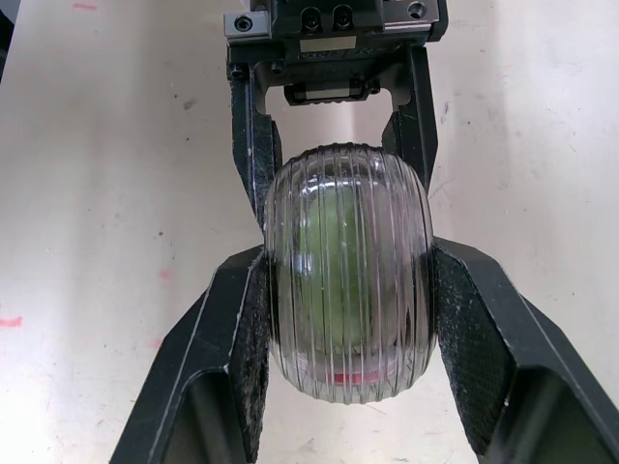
- Is it the case that the spot at 202,333 is closer to the camera than the point @ 334,251? True or false?
- true
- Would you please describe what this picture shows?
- A clear, ribbed, rounded object with something green inside is held between black gripper fingers, above a pale surface with some pinkish marks and dark specks.
- Could you estimate how far the spot at 414,67 is from the camera, in cm? A rough figure will do.
- 13 cm
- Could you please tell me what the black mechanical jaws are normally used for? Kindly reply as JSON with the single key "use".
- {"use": "gripping and holding objects"}
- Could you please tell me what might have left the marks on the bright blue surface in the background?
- The background surface is actually whitish rather than bright blue, and I can't tell what left the marks on it.
